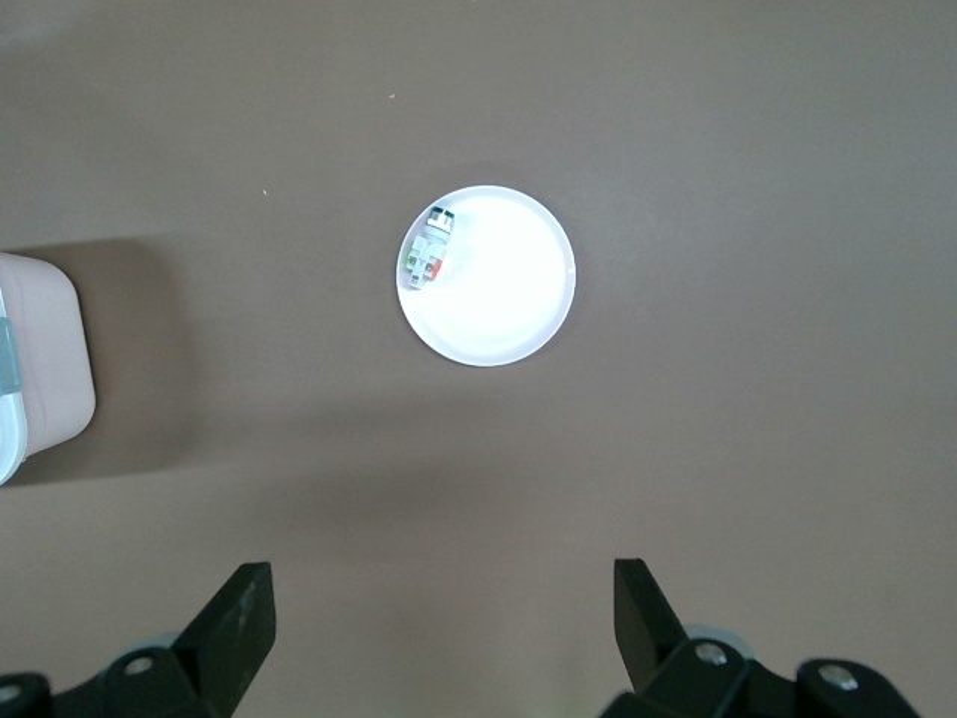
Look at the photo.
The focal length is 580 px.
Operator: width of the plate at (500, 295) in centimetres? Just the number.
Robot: 18.4
